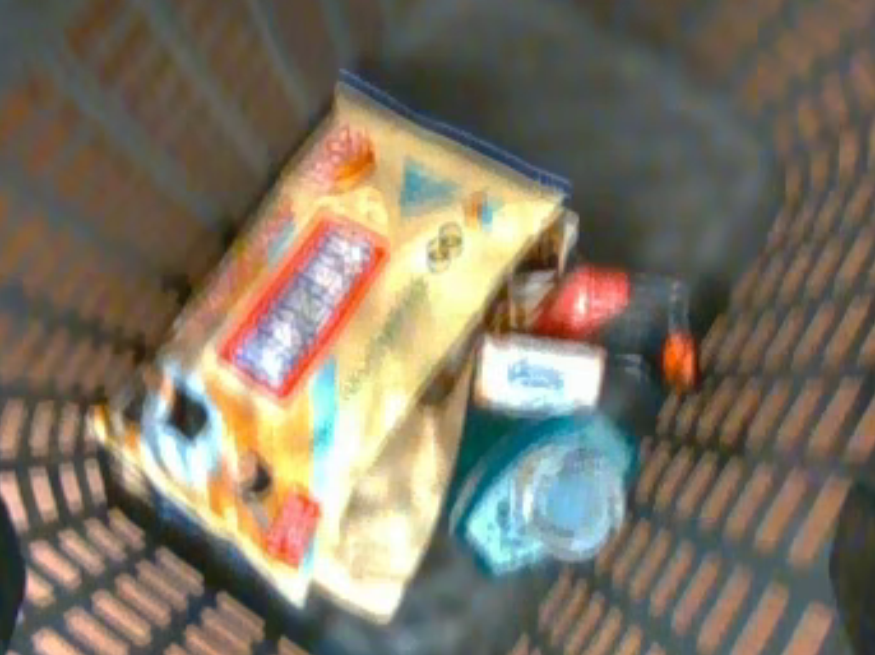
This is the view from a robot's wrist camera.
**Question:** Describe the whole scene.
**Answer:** A large, mostly yellow bag with a red-bordered label lies tilted inside a dark basket with slotted sides. Beside it are a small white item with blue markings, a teal item with a round, clear-looking part, and some red and orange things. The picture is blurry, so the printing on the items can't be read clearly.

**Question:** Tell me the distance from the camera to the object at <547, 485>. (Unit: centimeters) Leave out the unit.
**Answer:** 37.7

**Question:** Set the gripper width for the object at <547, 485>: how wide is it, in centimeters? Leave out the unit.
**Answer:** 8.7

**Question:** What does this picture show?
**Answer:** It shows a blurry view into a basket holding a big yellow bag and several smaller items in white, teal, red and orange.

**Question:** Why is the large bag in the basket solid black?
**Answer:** It isn't black; it's mostly yellow.

